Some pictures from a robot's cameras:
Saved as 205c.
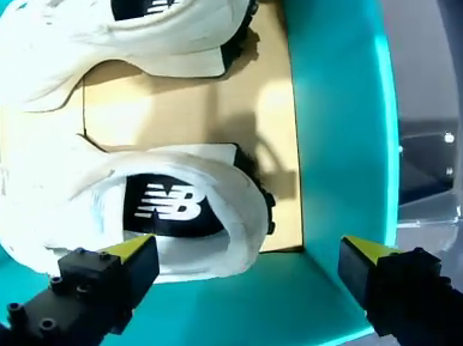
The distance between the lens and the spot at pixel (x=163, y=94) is 0.22 m.
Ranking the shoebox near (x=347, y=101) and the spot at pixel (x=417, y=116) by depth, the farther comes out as the spot at pixel (x=417, y=116).
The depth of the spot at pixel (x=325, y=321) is 0.13 m.
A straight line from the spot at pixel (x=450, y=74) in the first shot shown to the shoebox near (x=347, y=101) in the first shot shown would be 0.29 m long.
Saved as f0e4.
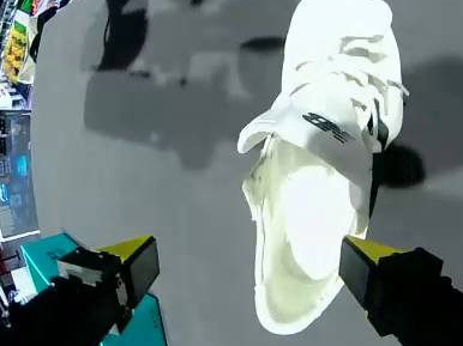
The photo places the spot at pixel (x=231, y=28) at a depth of 0.26 m.
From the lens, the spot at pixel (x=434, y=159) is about 0.18 m away.
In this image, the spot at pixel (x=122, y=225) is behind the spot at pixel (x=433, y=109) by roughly 0.23 m.
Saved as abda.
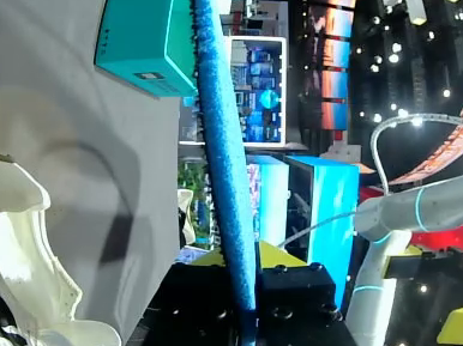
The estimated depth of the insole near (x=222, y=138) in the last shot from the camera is 0.06 m.
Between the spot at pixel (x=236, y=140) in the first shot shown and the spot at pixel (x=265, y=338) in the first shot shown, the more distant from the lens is the spot at pixel (x=236, y=140) in the first shot shown.
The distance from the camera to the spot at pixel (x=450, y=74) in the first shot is 0.25 m.
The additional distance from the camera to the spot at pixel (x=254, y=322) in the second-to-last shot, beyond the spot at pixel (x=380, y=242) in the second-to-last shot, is 0.09 m.
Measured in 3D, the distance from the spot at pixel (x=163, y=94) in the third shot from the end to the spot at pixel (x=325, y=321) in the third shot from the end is 0.23 m.
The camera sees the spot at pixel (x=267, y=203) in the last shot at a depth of 2.65 m.
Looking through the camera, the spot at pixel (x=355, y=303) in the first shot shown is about 0.14 m away.
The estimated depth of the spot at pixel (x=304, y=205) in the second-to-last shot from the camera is 0.16 m.
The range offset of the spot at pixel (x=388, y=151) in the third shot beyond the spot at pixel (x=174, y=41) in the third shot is 4.01 m.
